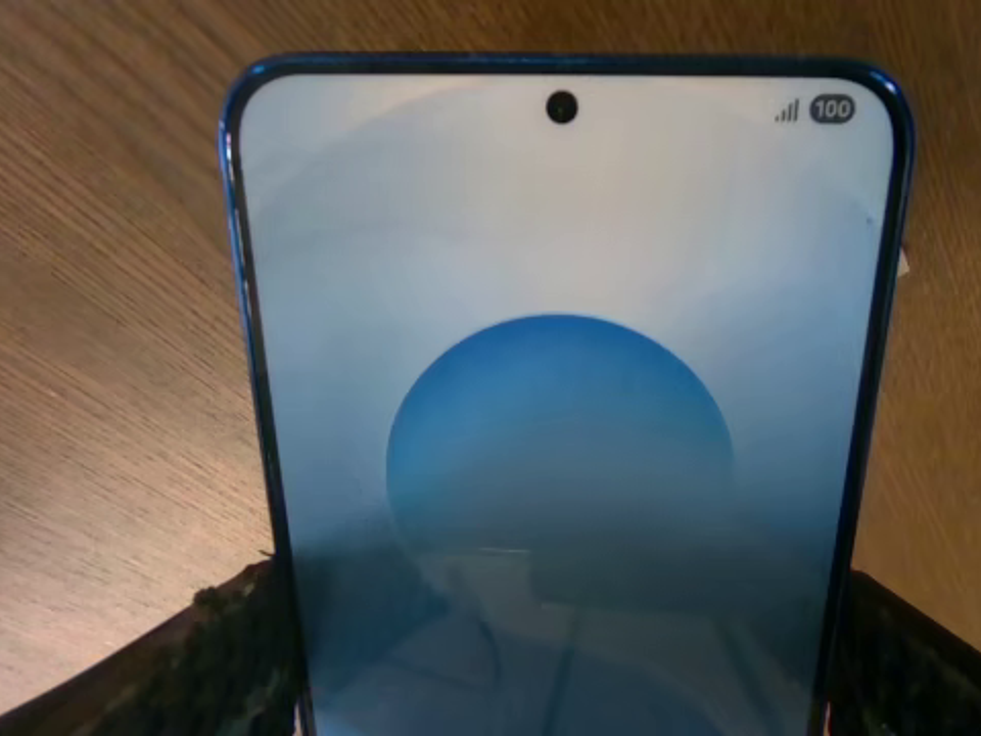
<question>Check the distance from my fingertips to the phone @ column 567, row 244. Round it.</question>
<answer>About 5 centimetres from the phone.</answer>
